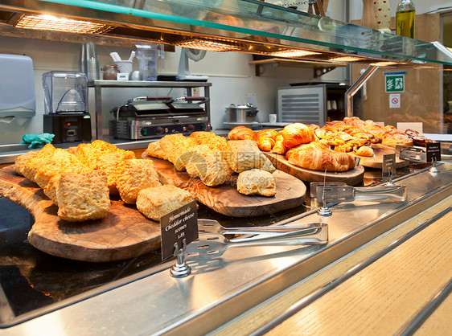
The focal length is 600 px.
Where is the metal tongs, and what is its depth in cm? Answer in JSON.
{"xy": [255, 235], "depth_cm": 97.7}
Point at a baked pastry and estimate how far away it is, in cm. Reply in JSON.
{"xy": [320, 157], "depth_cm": 141.8}
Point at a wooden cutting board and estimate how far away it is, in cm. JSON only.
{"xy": [232, 195], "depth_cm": 115.3}
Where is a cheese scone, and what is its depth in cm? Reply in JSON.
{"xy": [162, 200], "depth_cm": 99.3}
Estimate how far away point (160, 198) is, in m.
1.00
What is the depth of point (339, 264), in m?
0.98
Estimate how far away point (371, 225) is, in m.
1.08
